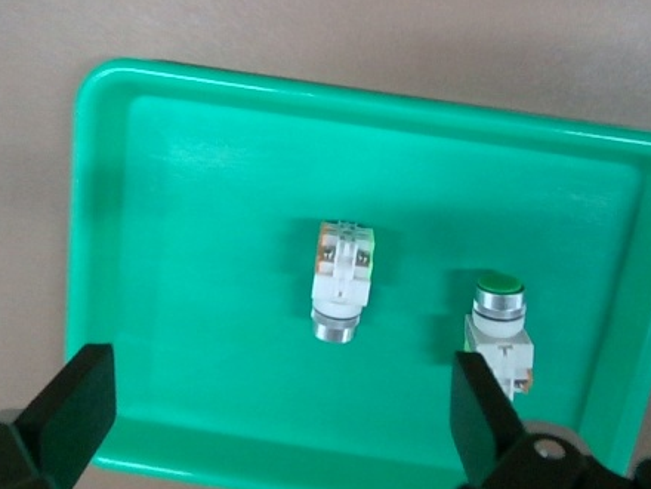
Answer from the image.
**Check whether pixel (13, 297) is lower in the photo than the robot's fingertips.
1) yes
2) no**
2

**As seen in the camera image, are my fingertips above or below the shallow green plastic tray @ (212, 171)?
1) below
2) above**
1

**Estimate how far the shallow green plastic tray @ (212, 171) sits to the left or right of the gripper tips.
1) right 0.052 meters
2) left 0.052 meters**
2

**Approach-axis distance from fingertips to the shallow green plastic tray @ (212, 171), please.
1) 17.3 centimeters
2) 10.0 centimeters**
1

